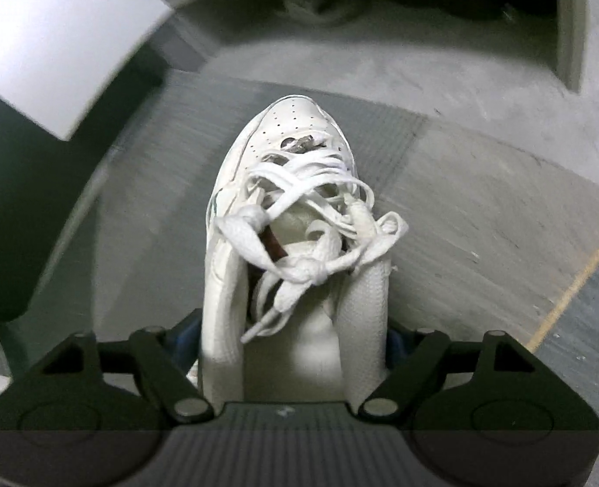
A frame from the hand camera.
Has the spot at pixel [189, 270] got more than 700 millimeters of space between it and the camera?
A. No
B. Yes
A. No
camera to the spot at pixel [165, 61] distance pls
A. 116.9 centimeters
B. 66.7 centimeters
B. 66.7 centimeters
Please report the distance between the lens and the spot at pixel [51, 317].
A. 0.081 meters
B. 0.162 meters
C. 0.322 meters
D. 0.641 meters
D. 0.641 meters
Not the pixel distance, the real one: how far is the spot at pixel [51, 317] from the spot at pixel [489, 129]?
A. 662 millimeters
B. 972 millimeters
B. 972 millimeters
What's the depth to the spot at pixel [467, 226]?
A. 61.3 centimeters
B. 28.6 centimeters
B. 28.6 centimeters
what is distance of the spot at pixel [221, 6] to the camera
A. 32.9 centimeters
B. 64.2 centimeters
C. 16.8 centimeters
B. 64.2 centimeters
